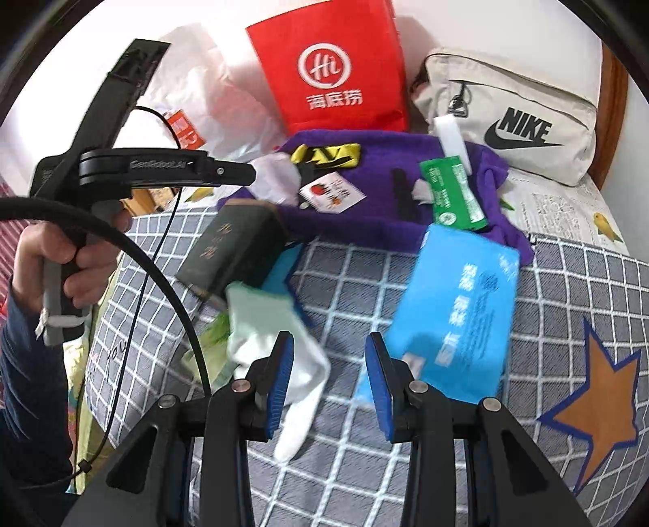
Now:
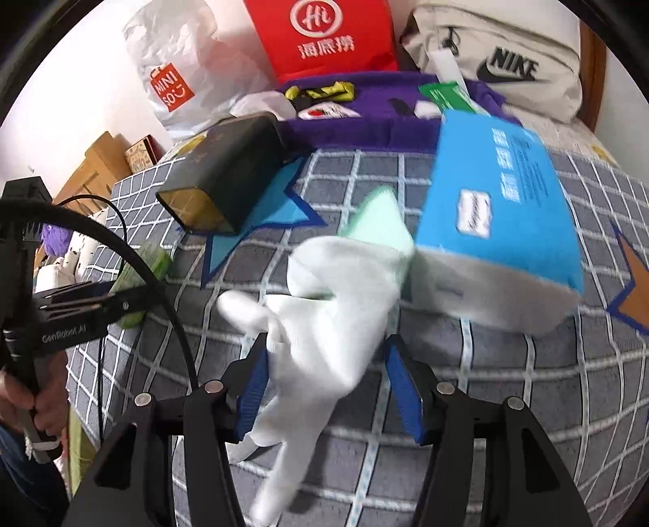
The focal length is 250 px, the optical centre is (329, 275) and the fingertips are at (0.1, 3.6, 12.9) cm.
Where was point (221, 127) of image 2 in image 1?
[228, 208]
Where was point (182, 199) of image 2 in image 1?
[197, 288]
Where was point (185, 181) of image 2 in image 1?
[199, 278]
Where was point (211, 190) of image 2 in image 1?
[219, 289]
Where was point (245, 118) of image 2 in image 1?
[249, 203]
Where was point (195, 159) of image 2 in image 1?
[206, 253]
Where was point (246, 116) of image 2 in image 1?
[252, 196]
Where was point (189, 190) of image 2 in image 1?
[202, 288]
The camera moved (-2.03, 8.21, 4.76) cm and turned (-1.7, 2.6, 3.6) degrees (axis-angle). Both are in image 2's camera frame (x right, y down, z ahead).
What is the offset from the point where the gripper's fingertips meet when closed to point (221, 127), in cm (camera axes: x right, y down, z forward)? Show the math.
Match in image 1: (228, 208)
Lens distortion: too large to triangulate
Depth ≈ 21.5 cm
Right of the camera ≈ -11.6 cm
Down from the camera ≈ -16.0 cm
Offset = (right, down, depth) - fingertips = (-11.6, -16.0, 21.5) - (0.1, 3.6, 12.9) = (-11.7, -19.6, 8.6) cm
If I closed now, would that point be between the fingertips? no
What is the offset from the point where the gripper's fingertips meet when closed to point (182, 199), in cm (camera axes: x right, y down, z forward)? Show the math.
Match in image 1: (197, 288)
Lens distortion: too large to triangulate
Depth ≈ 17.9 cm
Right of the camera ≈ -12.6 cm
Down from the camera ≈ -6.5 cm
Offset = (right, down, depth) - fingertips = (-12.6, -6.5, 17.9) - (0.1, 3.6, 12.9) = (-12.7, -10.1, 5.0) cm
If I closed now, would that point be between the fingertips? no
